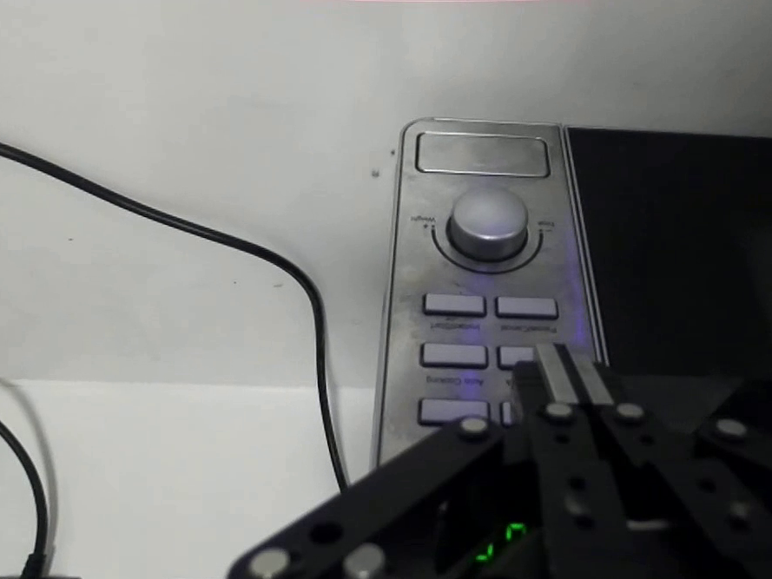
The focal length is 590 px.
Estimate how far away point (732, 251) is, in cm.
24.7
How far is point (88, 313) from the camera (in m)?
0.445
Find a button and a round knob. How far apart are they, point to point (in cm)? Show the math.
Button: at (511, 306), depth ≈ 22.0 cm
Round knob: at (489, 220), depth ≈ 23.2 cm
Offset in the image plane ≈ 3.5 cm
Depth offset = 23.2 - 22.0 = 1.2 cm
Total distance = sqrt(offset in the image plane^2 + depth offset^2) = sqrt(3.5^2 + 1.2^2) = 3.7 cm
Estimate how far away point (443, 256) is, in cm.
23.3
